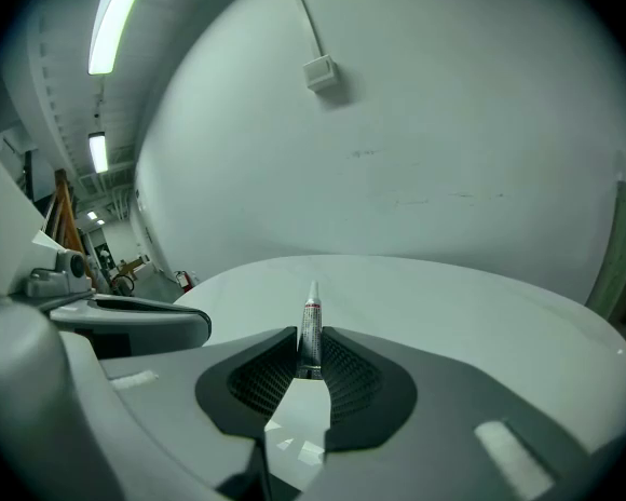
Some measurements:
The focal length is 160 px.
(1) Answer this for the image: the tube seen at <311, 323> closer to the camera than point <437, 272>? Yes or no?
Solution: yes
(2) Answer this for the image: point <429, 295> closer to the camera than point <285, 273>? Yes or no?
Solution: yes
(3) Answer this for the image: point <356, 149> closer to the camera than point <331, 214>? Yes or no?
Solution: yes
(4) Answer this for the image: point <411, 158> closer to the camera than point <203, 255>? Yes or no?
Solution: yes
